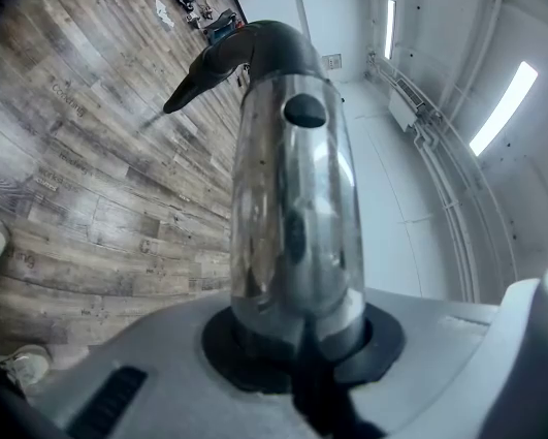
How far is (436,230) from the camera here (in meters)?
1.781

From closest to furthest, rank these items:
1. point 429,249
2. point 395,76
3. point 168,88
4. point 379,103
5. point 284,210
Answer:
1. point 284,210
2. point 168,88
3. point 429,249
4. point 395,76
5. point 379,103

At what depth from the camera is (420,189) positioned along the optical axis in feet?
6.643

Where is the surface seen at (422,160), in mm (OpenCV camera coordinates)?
(2841, -1090, 2094)

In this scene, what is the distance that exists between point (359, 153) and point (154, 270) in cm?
335.0

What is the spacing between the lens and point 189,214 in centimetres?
99.2

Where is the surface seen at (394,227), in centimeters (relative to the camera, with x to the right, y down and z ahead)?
(191.1, 17.1, 207.8)

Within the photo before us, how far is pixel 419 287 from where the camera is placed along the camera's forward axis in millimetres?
1705

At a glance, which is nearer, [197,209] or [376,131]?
[197,209]

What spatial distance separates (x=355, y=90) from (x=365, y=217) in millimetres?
3649

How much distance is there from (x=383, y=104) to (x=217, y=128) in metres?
3.977

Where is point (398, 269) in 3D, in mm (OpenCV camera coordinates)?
(1854, 803, 1905)

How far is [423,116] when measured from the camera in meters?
1.702

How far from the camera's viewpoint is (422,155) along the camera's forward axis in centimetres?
177.9

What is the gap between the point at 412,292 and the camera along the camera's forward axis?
173.2cm

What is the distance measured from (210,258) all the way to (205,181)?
0.588 metres

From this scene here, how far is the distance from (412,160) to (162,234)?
372.0 cm

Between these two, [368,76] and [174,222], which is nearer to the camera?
[174,222]

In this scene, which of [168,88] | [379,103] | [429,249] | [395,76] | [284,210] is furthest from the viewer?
[379,103]

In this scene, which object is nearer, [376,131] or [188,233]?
[188,233]

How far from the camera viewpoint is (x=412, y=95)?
1616 millimetres

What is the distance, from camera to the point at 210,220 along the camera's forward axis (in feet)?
3.887

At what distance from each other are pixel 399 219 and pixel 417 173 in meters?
1.041
